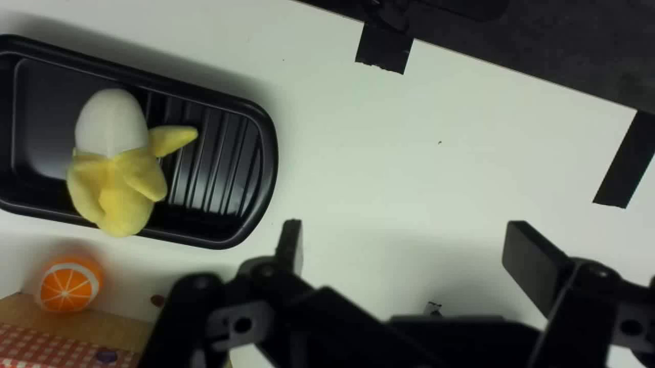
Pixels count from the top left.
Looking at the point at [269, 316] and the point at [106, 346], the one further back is the point at [106, 346].
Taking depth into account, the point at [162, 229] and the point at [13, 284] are 175 millimeters apart.
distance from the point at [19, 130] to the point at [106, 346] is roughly 216 millimeters
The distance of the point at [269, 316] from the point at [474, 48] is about 1216 millimeters.
